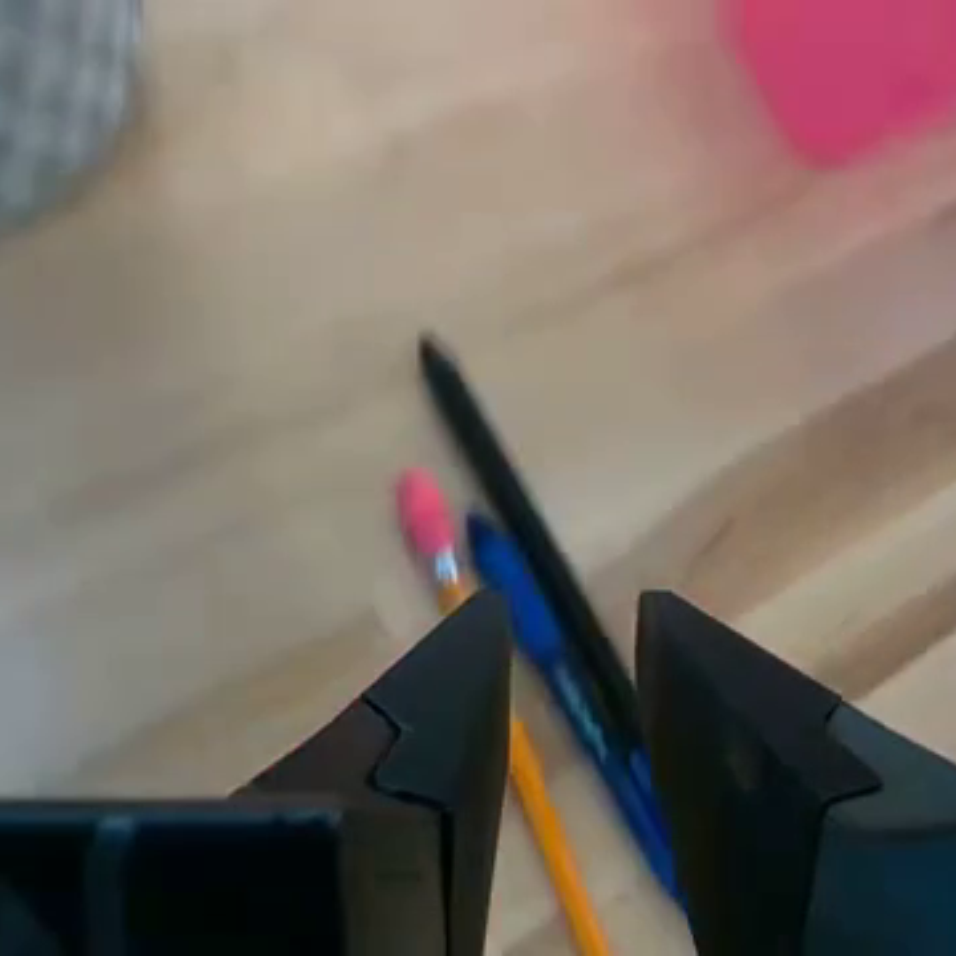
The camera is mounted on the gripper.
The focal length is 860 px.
Question: Seen from my wrist camera, is the blue pen near [566, 705] above or below my line, and how far, in millimeters? Answer in a sentence.
Answer: According to the wrist camera, the blue pen near [566, 705] sits relative to the claw's center line at 86 mm down.

Question: Where does the black pen near [516, 519] sit laterally compared with the fingertips, in millimeters? Answer in a sentence.
Answer: The left-right offset of the black pen near [516, 519] with respect to the end effector is 8 mm to the left.

Question: Can you tell how far the blue pen near [566, 705] is from the camera, in millimeters? Answer in a sentence.
Answer: Relative to the camera, the blue pen near [566, 705] sits at a depth of 243 mm.

Question: how far till the fingertips are even with the black pen near [516, 519]
Measure in millimeters. Answer in a sentence.
Answer: Counting only the direction the gripper points, the black pen near [516, 519] is ahead of the jaw tips by 129 mm.

